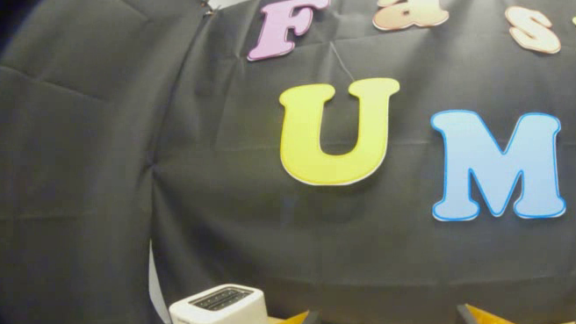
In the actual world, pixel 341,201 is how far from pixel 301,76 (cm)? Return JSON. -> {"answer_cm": 46.1}
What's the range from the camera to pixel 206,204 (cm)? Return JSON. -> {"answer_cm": 86.8}
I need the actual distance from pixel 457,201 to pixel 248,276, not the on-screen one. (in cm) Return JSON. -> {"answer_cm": 63.9}
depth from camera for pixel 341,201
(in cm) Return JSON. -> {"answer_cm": 70.6}
